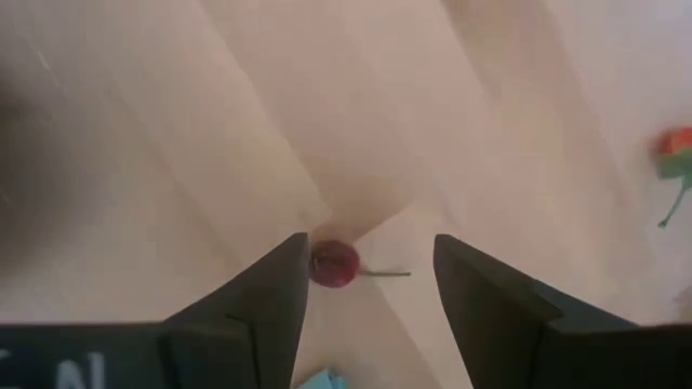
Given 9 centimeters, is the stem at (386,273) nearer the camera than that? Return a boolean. False
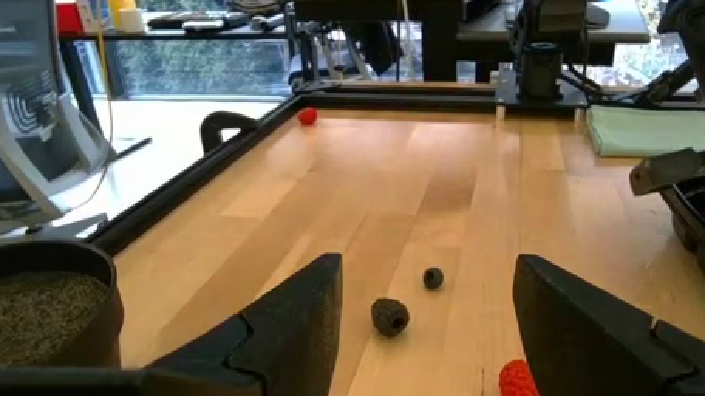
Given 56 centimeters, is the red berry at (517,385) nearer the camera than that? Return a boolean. True
